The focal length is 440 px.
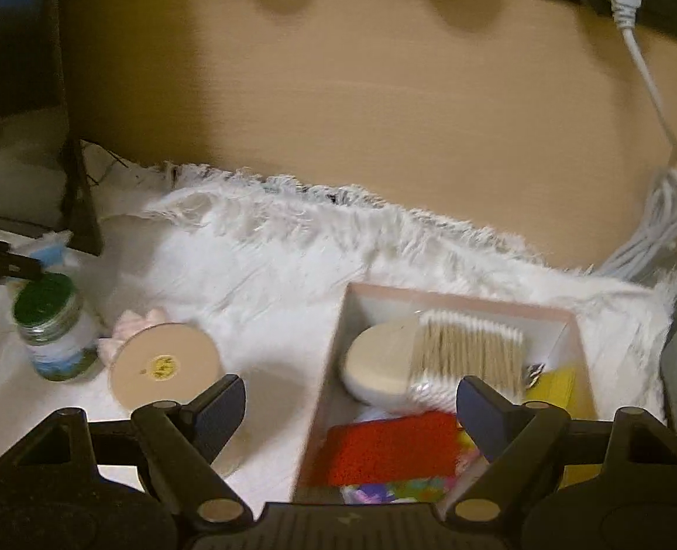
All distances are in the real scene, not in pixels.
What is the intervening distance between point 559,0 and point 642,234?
0.691ft

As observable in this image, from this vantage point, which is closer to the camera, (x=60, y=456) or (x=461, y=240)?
(x=60, y=456)

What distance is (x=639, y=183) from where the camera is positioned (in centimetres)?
31.9

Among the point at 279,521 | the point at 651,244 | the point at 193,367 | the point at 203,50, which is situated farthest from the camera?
the point at 203,50

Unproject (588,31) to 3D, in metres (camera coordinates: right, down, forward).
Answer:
(0.194, -0.192, 0.262)

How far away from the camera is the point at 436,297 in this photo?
13.24 inches

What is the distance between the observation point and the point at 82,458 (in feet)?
0.208

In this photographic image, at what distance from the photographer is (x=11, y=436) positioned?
28.5cm

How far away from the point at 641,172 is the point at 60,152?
19.62 inches

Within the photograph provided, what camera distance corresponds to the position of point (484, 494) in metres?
0.059

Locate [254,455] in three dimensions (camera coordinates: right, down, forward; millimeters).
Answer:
(-62, 132, 296)

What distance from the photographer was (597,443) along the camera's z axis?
0.242ft

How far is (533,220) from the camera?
37.7 centimetres

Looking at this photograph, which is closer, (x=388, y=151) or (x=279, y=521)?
(x=279, y=521)

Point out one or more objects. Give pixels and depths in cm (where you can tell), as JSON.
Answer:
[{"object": "pink open box", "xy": [461, 303], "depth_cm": 33.6}, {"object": "white fluffy mat", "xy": [274, 259], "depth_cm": 39.9}, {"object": "tipped round container", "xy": [165, 364], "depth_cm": 23.8}, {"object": "red cloth", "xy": [394, 449], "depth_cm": 26.7}, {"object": "green-lidded jar", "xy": [51, 329], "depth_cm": 29.5}, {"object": "white cable", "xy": [654, 212]}]

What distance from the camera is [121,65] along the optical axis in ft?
1.257

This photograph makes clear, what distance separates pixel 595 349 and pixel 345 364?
0.742 ft

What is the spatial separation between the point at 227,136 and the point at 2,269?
248 millimetres
